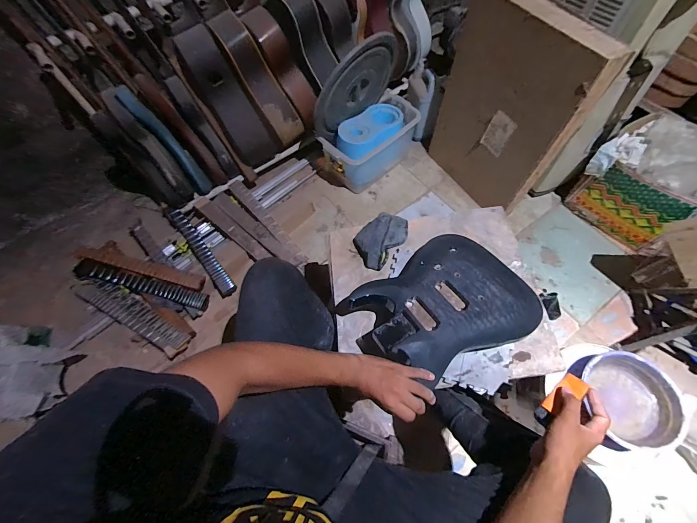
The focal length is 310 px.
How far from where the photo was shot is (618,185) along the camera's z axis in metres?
1.098

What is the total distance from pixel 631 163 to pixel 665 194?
0.489ft

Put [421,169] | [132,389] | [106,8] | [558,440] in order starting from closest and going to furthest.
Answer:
[132,389], [558,440], [106,8], [421,169]

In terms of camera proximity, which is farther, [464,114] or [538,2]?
[464,114]

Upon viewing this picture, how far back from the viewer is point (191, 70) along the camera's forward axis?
3.511 ft

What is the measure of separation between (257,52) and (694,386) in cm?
189.5

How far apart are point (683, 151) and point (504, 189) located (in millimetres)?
594

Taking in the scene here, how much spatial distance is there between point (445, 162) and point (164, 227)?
1366 mm

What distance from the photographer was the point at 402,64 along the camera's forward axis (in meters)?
1.449

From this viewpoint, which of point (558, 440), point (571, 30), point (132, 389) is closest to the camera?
point (132, 389)

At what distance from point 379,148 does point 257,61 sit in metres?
0.557

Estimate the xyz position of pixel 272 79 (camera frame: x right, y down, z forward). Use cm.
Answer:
(-29.7, -70.5, 118.8)

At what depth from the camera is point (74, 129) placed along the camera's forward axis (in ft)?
3.888

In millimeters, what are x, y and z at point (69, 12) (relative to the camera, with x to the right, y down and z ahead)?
(-804, -717, 883)

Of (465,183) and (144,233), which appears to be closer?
(144,233)

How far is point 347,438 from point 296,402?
0.104m

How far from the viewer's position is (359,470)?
0.479 metres

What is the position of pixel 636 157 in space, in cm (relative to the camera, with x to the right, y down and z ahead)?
(104.4, -37.8, 111.3)

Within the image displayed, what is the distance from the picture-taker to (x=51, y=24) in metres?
0.865

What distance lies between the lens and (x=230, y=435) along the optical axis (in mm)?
478

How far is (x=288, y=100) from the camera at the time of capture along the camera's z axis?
125.4 centimetres

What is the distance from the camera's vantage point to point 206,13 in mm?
1011

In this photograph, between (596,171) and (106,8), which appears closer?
(106,8)
